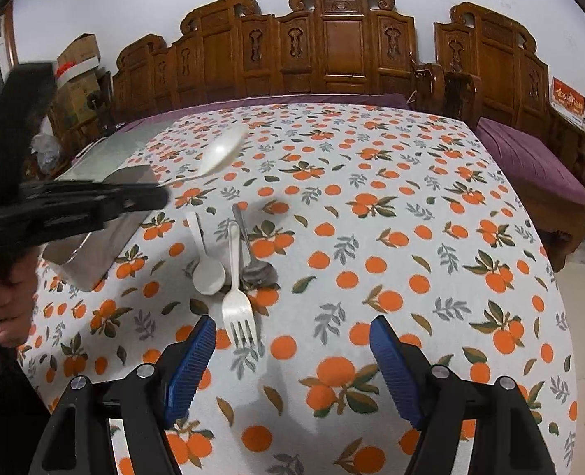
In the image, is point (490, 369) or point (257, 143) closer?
point (490, 369)

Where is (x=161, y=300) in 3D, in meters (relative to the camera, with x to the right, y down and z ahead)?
(-0.132, 0.062, 0.225)

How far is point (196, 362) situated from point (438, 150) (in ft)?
1.57

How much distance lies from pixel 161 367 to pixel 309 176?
31.1 centimetres

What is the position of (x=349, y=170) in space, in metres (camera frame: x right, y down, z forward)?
(0.082, -0.098, 0.351)

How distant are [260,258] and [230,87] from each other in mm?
1357

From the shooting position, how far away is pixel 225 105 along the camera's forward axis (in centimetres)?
115.0

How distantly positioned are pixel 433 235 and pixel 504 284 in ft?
0.32

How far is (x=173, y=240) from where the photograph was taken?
287 millimetres

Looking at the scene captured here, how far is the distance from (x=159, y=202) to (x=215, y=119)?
554 millimetres

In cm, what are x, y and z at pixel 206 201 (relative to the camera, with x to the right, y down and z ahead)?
(-11.8, -5.1, 33.6)

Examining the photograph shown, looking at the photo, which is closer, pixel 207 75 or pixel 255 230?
pixel 255 230

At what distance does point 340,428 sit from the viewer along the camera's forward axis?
134mm

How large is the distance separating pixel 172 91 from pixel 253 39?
2.108 feet

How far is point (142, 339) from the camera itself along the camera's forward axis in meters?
0.20

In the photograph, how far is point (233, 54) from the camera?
44.39 inches

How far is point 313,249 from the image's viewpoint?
0.823ft

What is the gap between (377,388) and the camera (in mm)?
150

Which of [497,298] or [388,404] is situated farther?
[497,298]

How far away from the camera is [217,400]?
0.507ft

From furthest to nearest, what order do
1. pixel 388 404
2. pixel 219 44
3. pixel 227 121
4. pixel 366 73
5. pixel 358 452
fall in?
pixel 219 44, pixel 366 73, pixel 227 121, pixel 388 404, pixel 358 452

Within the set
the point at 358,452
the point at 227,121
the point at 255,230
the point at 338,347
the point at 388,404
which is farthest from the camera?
the point at 227,121

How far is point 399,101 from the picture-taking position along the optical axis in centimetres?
94.1
